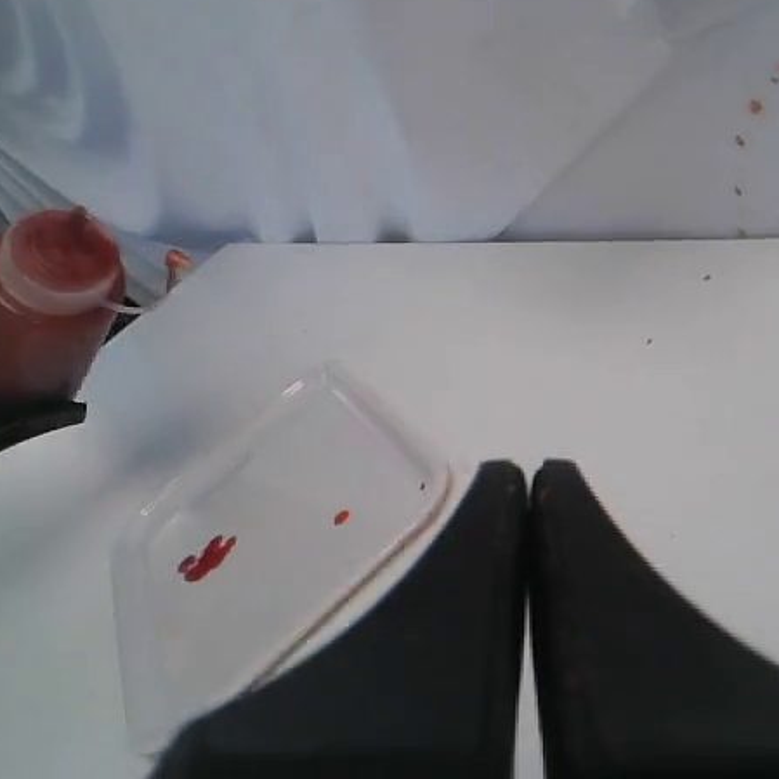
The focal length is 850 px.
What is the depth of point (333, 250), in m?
0.92
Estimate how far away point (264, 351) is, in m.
0.78
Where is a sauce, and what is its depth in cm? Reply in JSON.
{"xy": [203, 557], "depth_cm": 53.2}
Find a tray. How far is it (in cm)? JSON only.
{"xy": [387, 554], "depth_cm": 43.3}
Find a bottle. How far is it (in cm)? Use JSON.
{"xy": [37, 313], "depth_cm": 48.7}
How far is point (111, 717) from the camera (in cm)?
45.5
